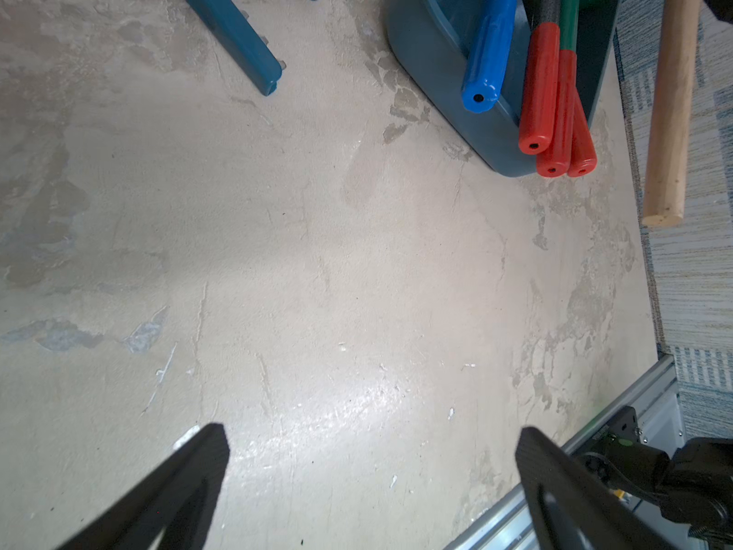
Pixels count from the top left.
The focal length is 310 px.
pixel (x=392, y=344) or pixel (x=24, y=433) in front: Pixel (x=24, y=433).
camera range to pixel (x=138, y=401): 18.7 cm.
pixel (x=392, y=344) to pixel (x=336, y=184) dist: 13.8 cm.
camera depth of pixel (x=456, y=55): 24.4 cm.
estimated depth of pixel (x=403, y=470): 27.4 cm.
